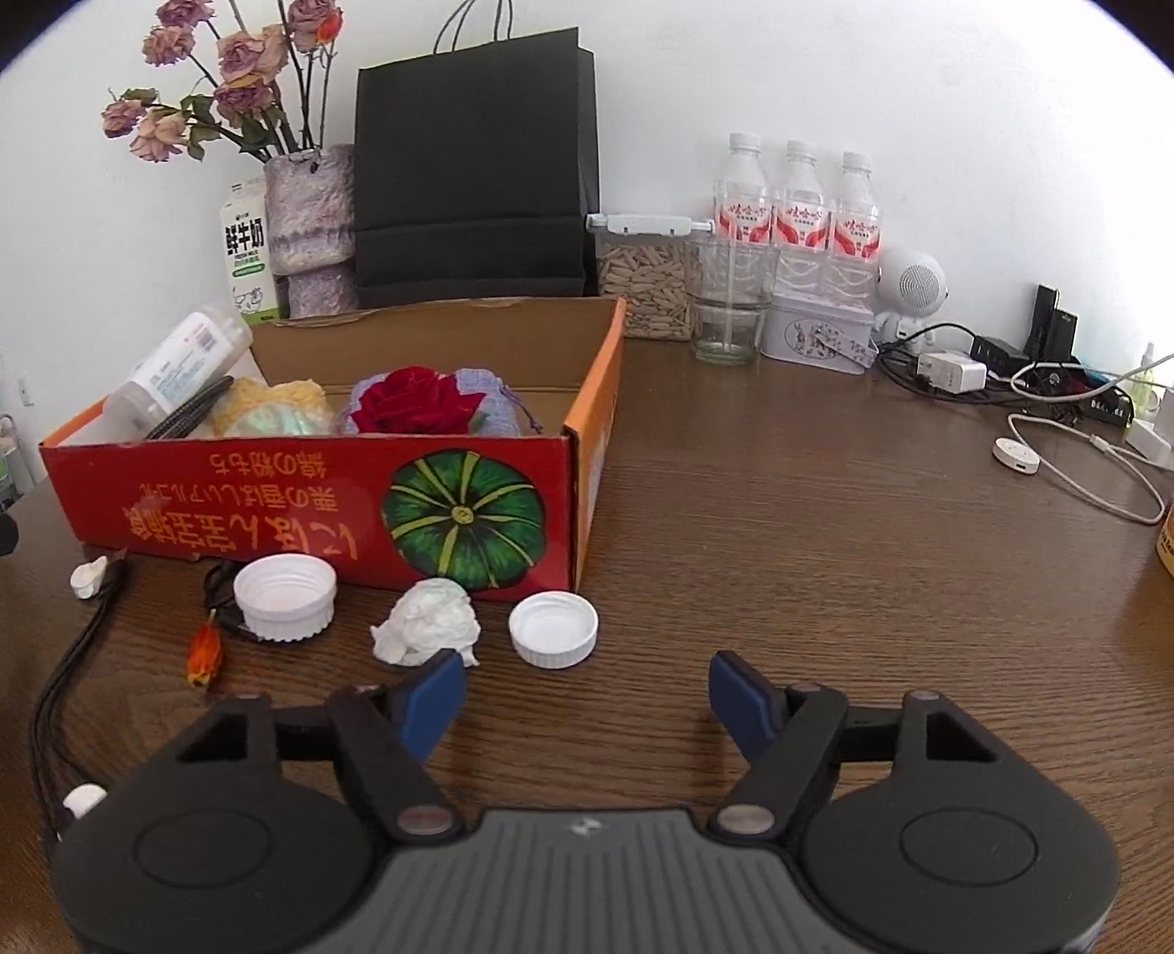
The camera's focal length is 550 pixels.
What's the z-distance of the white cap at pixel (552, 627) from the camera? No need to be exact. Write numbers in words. eighteen centimetres
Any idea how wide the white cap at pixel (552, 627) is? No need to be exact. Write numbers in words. three centimetres
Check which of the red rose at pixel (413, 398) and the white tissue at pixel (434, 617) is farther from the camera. the red rose
